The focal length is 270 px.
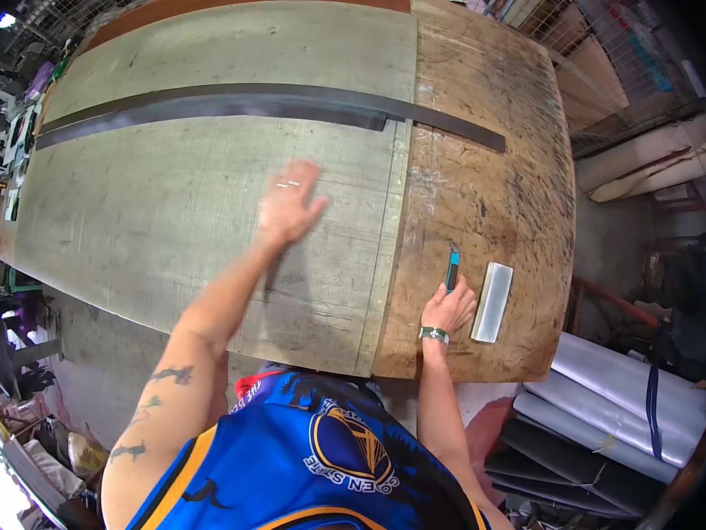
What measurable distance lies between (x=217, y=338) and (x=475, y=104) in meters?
0.790

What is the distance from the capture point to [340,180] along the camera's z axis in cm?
54.3

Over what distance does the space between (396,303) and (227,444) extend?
437 mm

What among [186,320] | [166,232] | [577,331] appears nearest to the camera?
[186,320]

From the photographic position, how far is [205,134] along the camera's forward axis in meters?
0.514

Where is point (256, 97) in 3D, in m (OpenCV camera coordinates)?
(-0.217, -0.396, 0.518)

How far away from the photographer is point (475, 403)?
1.487 meters

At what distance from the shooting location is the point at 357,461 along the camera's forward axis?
198mm

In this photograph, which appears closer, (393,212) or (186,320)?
(186,320)

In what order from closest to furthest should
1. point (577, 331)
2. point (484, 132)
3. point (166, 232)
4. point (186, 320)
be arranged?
1. point (186, 320)
2. point (166, 232)
3. point (484, 132)
4. point (577, 331)

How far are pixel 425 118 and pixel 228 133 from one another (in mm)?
460

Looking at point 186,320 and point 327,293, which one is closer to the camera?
point 186,320

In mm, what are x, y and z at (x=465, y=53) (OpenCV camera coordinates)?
(358, -645, 588)

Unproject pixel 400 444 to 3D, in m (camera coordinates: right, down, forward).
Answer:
(0.062, 0.216, 0.275)

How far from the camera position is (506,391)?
151.1 cm

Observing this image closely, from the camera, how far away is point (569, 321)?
1.527 meters

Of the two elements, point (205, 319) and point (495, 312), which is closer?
point (205, 319)

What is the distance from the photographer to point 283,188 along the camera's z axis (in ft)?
1.651

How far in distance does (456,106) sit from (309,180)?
0.432m

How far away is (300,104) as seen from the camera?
1.700 feet

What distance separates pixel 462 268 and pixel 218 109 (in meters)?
0.688

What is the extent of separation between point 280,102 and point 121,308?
643 millimetres

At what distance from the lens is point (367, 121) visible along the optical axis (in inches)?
20.82
